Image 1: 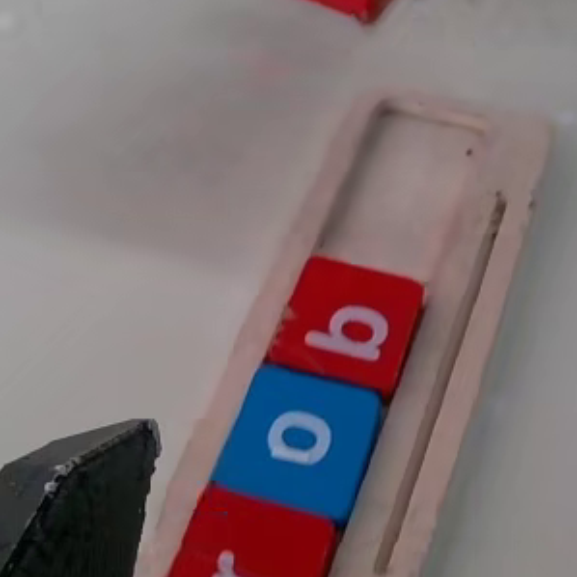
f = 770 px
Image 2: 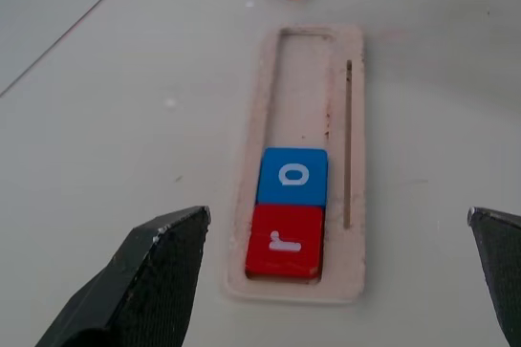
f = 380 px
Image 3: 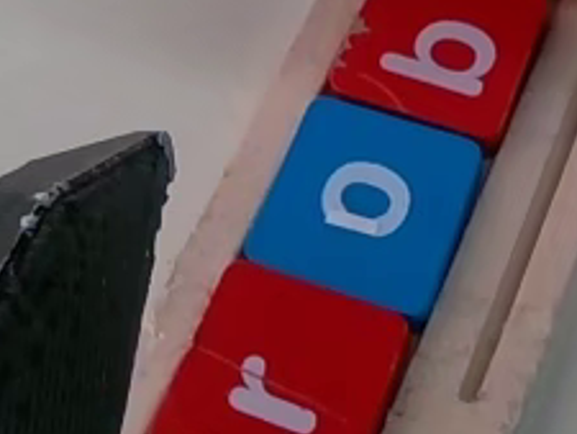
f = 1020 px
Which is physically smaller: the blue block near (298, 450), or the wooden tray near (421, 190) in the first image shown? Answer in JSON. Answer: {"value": "blue block"}
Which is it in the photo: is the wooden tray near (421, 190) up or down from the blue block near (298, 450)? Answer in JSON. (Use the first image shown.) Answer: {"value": "up"}
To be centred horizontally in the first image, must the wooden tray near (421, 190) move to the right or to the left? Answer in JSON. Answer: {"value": "left"}
